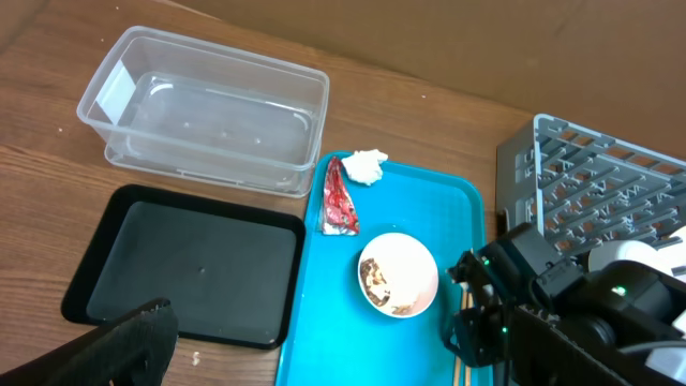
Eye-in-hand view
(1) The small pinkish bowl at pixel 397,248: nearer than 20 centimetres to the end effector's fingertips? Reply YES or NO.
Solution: NO
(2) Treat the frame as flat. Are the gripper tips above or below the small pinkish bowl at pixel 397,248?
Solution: below
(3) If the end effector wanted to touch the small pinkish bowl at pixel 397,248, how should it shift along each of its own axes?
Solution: right: 8.1 centimetres, down: 23.6 centimetres and forward: 37.1 centimetres
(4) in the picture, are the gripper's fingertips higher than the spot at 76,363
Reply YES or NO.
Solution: YES
